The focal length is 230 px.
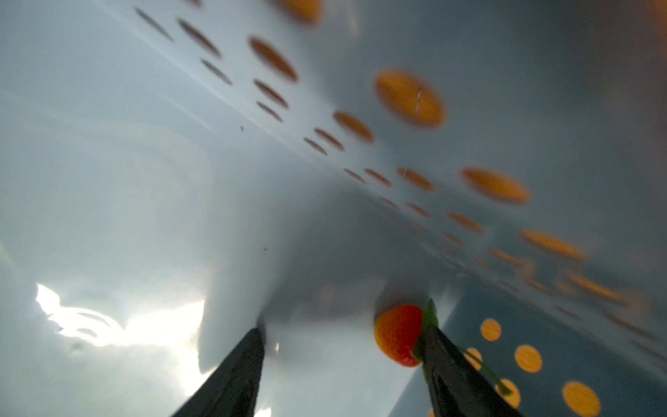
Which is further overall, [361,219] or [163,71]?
[361,219]

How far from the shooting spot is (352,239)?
10.4cm

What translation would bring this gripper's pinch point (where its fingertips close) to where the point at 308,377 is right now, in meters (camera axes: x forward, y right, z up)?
(0.013, -0.013, -0.023)

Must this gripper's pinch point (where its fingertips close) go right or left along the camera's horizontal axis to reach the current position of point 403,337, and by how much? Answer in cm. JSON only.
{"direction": "right", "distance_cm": 2.9}

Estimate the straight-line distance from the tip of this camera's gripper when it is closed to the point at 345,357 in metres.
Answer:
0.023

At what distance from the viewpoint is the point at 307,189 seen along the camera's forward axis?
0.095 meters

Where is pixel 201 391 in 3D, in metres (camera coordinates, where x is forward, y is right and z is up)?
(0.068, -0.039, -0.050)

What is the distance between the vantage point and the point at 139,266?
0.083 metres

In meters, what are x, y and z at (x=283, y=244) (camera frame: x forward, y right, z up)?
(0.096, -0.021, -0.014)

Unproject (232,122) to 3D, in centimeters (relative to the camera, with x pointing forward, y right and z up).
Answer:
(8.3, -3.6, 2.8)

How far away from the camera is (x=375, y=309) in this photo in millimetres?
111

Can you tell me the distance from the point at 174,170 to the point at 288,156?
0.039 m

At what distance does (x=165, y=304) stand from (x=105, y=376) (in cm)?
3.2

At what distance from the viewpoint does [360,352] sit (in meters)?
0.113

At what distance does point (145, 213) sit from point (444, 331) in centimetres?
13.1

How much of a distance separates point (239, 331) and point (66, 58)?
0.101m

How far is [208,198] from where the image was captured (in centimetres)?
8.5

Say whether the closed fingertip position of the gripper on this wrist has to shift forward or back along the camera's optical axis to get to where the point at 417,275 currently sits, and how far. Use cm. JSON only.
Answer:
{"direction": "forward", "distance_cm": 1.9}

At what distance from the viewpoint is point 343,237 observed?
103mm

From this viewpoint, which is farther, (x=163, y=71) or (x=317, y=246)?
(x=317, y=246)

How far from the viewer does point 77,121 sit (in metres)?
0.072

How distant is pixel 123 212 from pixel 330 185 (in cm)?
7.3

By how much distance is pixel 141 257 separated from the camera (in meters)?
0.083

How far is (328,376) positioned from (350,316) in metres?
0.029
